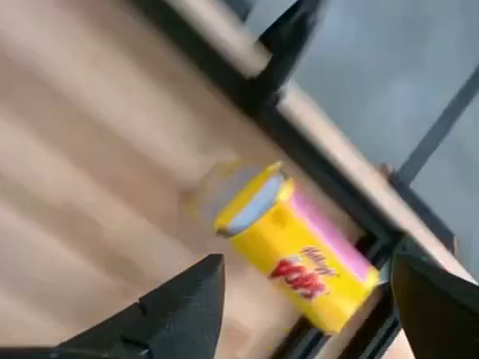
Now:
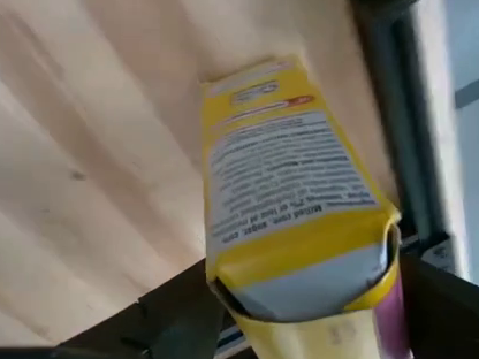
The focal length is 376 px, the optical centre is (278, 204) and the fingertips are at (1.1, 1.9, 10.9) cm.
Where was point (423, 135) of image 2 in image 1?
[341, 172]
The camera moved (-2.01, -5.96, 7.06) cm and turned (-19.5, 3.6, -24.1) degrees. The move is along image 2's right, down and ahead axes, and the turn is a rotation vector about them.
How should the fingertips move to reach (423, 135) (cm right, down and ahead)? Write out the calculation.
Same point in image 1: (341, 172)
Lens distortion: small
Corrected for the turn = (341, 172) rotated by (19.5, -3.6, 24.1) degrees = (357, 66)
Parallax in y = 66 - 135 = -69 px
Pixels from centre = 66 - 204 = -138 px
Depth = (focal length × move down - pixels from centre × move ahead) / parallax = (376 × (-5.96) - (-138) × 7.06) / (-69) = (-2240.96 - (-974.28)) / (-69) = -1266.68 / (-69) = 18.4 cm
Right of the camera = (x - centre x) × depth / focal length = (423 - 278) × 18.4 / 376 = 7.1 cm
Down from the camera = (y - centre y) × depth / focal length = (135 - 204) × 18.4 / 376 = -3.4 cm
Offset = (right, down, depth) - fingertips = (7.1, -3.4, 18.4) - (1.1, 1.9, 10.9) = (6.0, -5.3, 7.5) cm
Between the fingers? no
